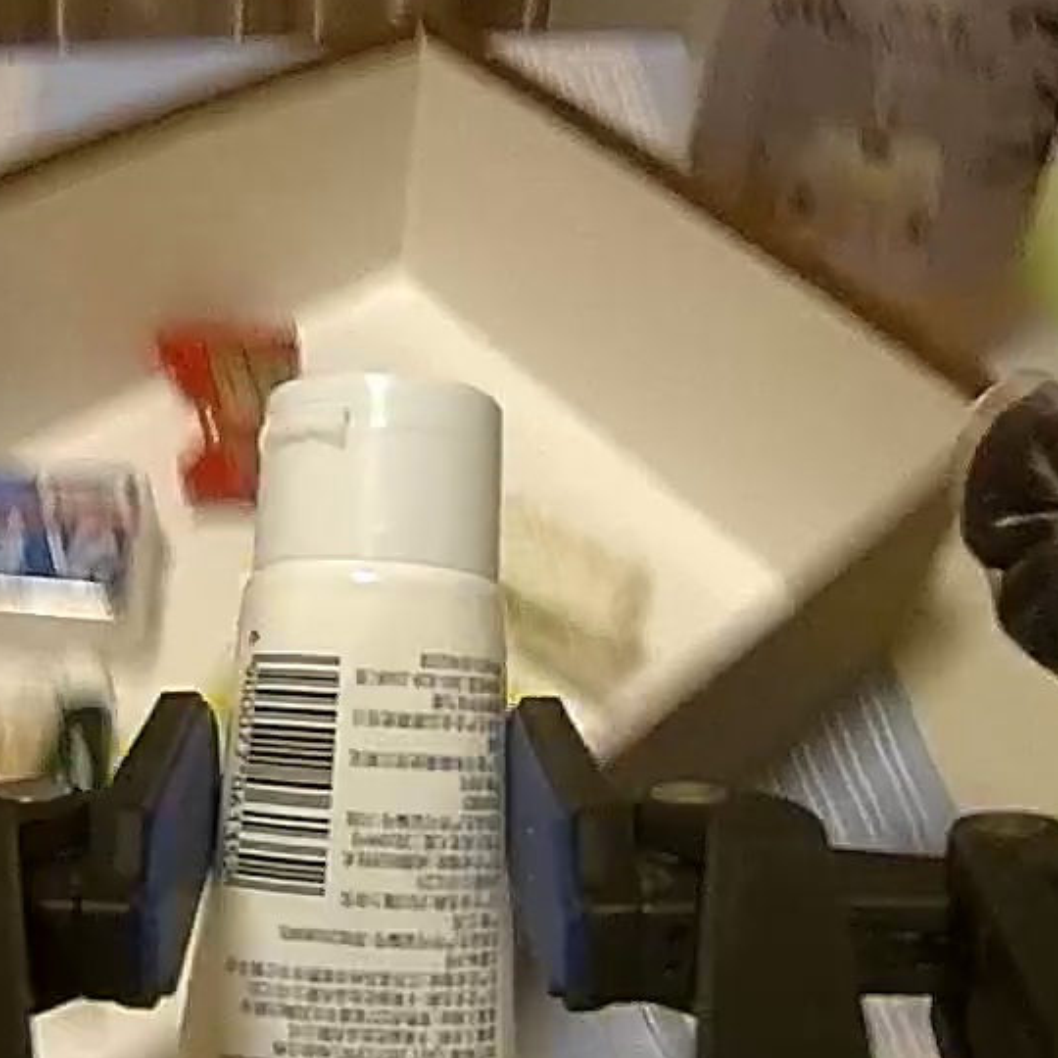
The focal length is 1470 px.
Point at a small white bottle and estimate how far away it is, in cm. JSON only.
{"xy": [347, 970], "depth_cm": 12.9}
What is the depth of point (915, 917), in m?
0.09
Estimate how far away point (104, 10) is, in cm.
161.3
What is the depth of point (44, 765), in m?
0.38
